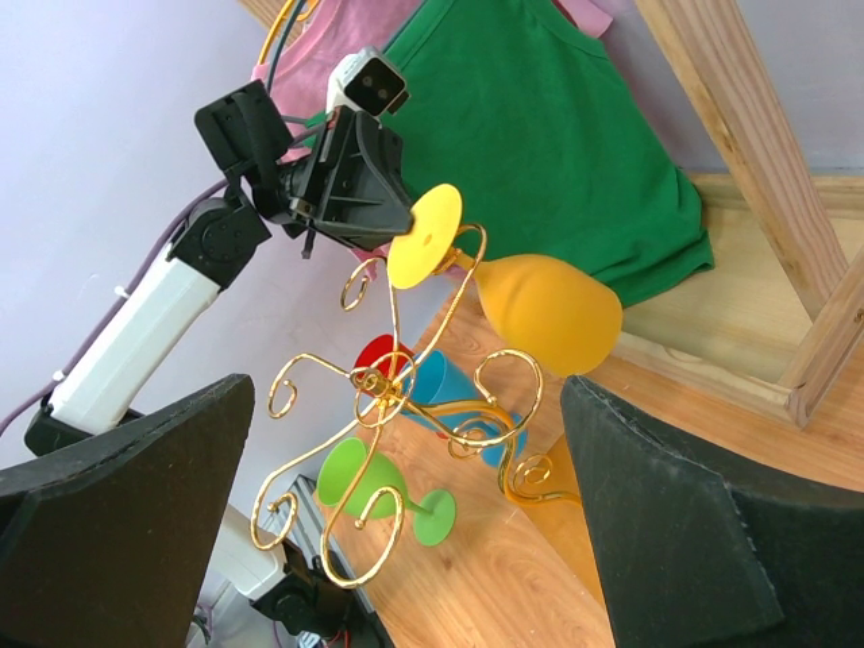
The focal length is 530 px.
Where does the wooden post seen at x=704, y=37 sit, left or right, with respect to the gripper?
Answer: Right
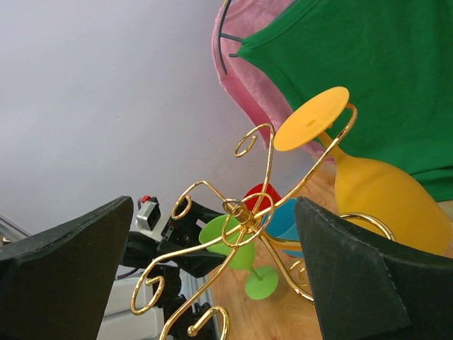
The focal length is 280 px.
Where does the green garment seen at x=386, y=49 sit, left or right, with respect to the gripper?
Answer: Right
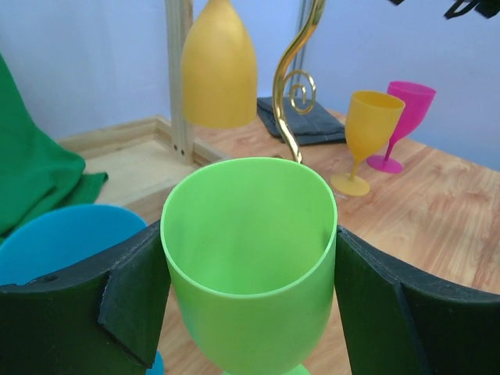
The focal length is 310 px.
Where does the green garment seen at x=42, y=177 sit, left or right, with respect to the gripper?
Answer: Left
